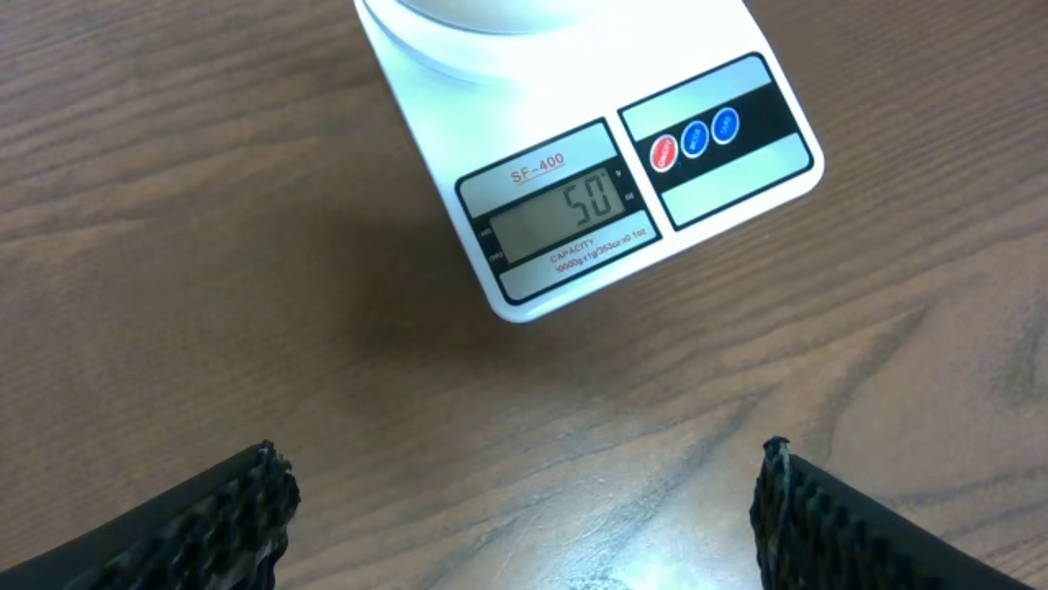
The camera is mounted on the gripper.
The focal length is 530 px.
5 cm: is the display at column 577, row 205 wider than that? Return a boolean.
False
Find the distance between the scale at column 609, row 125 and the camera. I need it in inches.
8.5 in.
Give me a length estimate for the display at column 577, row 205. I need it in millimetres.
51 mm.
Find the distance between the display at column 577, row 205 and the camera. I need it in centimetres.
21.3 cm.
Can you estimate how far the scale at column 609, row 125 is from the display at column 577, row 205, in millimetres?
36 mm.
